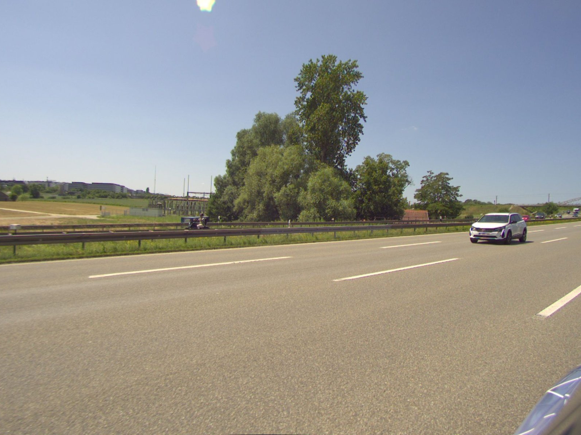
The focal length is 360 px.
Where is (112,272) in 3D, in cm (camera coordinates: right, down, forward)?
(-449, 133, 882)

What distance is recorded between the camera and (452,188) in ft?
257

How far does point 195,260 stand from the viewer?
1123 cm

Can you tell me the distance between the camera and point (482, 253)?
14039 mm

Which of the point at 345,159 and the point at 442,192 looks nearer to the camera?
the point at 345,159

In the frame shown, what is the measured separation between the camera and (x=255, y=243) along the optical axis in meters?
16.7

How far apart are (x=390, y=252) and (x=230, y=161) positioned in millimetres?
61244

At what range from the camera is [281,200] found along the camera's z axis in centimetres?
5694

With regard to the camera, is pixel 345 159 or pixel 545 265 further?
pixel 345 159

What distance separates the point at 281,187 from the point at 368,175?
69.7ft

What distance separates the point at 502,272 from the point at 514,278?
106 centimetres

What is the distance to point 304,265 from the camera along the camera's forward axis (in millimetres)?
10302

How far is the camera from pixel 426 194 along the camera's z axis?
77.8 m

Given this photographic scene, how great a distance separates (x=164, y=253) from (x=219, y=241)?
3.55 metres

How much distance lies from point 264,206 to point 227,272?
148 feet

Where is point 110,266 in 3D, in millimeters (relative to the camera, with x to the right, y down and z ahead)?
(-5026, 1318, 9797)

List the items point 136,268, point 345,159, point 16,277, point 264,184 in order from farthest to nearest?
point 345,159 → point 264,184 → point 136,268 → point 16,277

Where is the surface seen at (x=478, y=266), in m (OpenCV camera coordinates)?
(5.40, 1.35, 10.73)

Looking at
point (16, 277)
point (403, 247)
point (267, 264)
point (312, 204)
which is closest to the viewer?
point (16, 277)

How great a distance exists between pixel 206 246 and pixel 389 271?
27.4ft

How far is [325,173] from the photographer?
50744 millimetres

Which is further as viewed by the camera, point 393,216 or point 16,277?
point 393,216

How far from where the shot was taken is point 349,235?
22.5 metres
